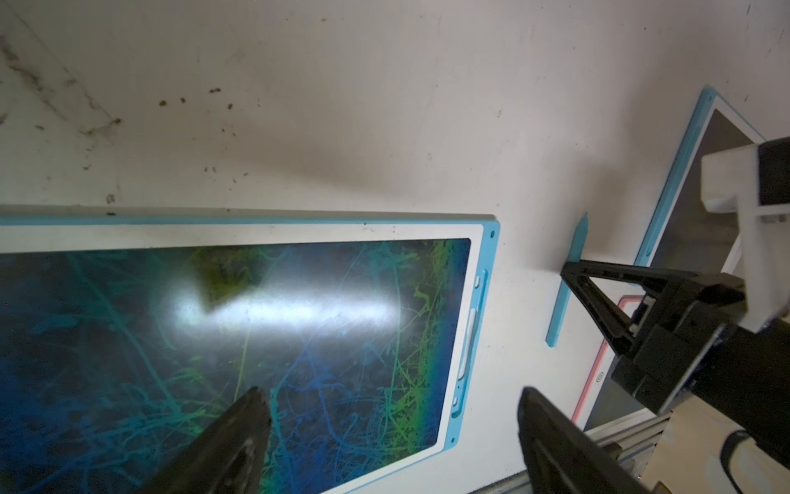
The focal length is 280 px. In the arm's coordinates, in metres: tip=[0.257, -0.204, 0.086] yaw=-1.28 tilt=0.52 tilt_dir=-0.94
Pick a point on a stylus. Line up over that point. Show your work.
Stylus: at (564, 291)
Going straight down, the gripper lands at: (334, 307)
Gap right in the picture ≈ 0.206 m
Gap up in the picture ≈ -0.036 m (as if seen from straight overhead; perspective puts the point's pixel above the landing spot)
Picture right, in the arm's axes = (cos(yaw), sin(yaw)) = (cos(-1.28), sin(-1.28)) = (0.287, -0.958)
Picture up, in the arm's axes = (-sin(yaw), cos(yaw)) = (0.958, 0.287)
Move = gap right · picture right + gap up · picture up = 0.206 · (0.287, -0.958) + (-0.036) · (0.958, 0.287) = (0.025, -0.208) m
Target = tip + move = (0.257, -0.204) + (0.025, -0.208) = (0.282, -0.412) m
Distance to move = √(0.025² + (-0.208)²) = 0.209 m
Lined up before the move (within 0.02 m)? 0.209 ≥ 0.02, so no
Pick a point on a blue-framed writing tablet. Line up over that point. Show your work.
Blue-framed writing tablet: at (214, 320)
Going straight down, the gripper lands at: (334, 307)
Gap right in the picture ≈ -0.055 m
Gap up in the picture ≈ 0.008 m (as if seen from straight overhead; perspective puts the point's pixel below the landing spot)
Picture right, in the arm's axes = (cos(yaw), sin(yaw)) = (cos(-1.28), sin(-1.28)) = (0.287, -0.958)
Picture up, in the arm's axes = (-sin(yaw), cos(yaw)) = (0.958, 0.287)
Move = gap right · picture right + gap up · picture up = -0.055 · (0.287, -0.958) + 0.008 · (0.958, 0.287) = (-0.008, 0.055) m
Target = tip + move = (0.257, -0.204) + (-0.008, 0.055) = (0.249, -0.149) m
Distance to move = √((-0.008)² + 0.055²) = 0.056 m
Lined up before the move (within 0.02 m)? 0.056 ≥ 0.02, so no
